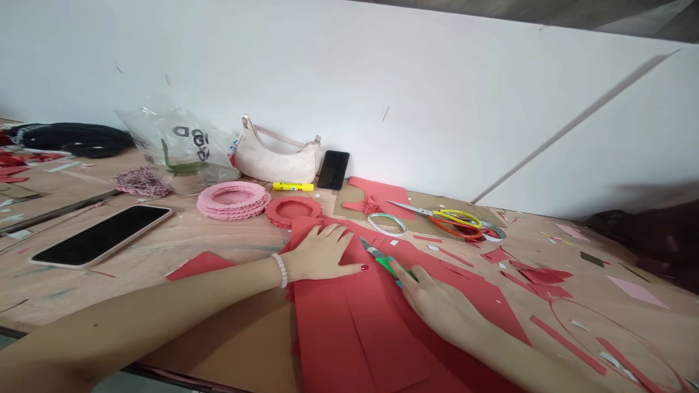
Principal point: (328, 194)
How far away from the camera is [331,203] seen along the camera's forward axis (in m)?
0.474

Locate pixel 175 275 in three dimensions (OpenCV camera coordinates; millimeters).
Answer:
(-218, 154, 245)

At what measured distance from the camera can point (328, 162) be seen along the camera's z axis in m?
0.535

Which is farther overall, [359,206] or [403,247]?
[359,206]

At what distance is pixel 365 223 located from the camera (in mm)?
410

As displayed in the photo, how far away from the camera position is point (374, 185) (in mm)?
578

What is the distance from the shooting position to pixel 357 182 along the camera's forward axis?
58.1 cm

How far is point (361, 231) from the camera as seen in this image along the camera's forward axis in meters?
0.382

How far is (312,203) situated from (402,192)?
12.72 inches

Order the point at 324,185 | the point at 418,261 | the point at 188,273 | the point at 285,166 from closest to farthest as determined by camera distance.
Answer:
the point at 188,273, the point at 418,261, the point at 285,166, the point at 324,185

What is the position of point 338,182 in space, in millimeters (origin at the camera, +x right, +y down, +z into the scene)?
(31, -51, 535)

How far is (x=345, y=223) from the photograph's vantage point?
0.401 metres

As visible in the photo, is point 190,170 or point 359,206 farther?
point 359,206

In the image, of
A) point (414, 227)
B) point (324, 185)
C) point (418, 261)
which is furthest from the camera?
point (324, 185)

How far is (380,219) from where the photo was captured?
16.88 inches

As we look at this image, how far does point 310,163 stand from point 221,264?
35.3 centimetres

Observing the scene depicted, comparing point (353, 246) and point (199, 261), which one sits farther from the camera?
point (353, 246)

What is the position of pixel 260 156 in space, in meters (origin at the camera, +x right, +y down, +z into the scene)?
(-0.186, -0.142, 0.474)

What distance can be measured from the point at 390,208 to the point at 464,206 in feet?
0.998

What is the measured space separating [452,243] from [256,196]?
478 millimetres

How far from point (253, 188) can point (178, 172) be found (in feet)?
0.488

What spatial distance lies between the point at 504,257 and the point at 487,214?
0.221 m

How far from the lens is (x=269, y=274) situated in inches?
8.61
